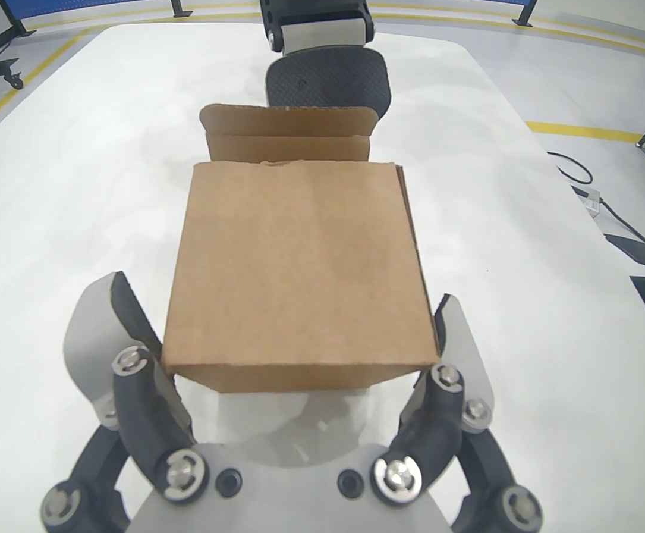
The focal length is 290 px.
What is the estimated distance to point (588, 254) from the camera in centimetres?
23.2

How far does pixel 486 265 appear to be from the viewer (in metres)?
0.21

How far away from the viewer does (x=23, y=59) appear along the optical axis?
1821 mm

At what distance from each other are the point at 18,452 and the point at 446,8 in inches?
137.56

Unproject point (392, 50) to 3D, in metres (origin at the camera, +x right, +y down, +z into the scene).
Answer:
(0.105, -0.326, 0.444)

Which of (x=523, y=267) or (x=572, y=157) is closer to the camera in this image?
(x=523, y=267)

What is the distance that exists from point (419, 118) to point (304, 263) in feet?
1.00

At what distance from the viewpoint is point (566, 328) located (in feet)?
0.62

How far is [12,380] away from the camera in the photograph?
129 mm

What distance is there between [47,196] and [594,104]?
247.0 cm

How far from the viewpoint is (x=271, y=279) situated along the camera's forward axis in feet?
0.30

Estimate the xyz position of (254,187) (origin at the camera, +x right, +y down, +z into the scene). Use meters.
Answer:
(-0.027, -0.032, 0.113)

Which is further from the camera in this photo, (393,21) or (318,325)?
(393,21)

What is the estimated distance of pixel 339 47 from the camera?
0.432 ft

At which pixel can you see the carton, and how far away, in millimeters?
(299, 273), 94 millimeters

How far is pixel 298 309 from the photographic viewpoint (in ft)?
0.28

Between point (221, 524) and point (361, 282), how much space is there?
71 millimetres

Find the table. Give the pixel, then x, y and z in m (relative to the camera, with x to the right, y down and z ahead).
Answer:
(47, 200), at (-0.225, -0.055, 0.206)

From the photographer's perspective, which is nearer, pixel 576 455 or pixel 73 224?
pixel 576 455
